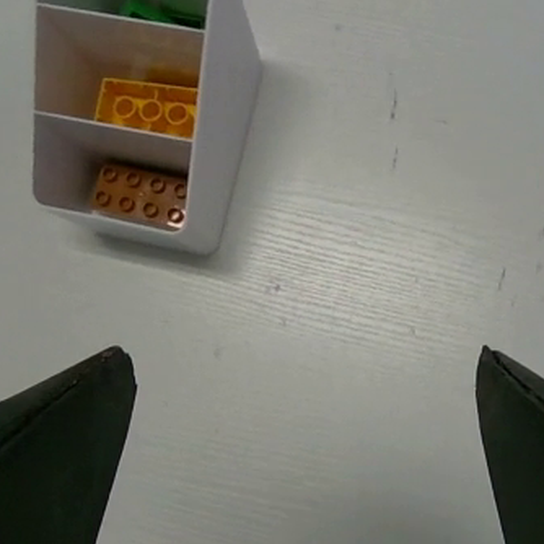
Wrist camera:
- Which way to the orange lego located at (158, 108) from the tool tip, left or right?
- Looks like left.
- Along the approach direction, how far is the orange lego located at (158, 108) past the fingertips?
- Something like 24 cm.
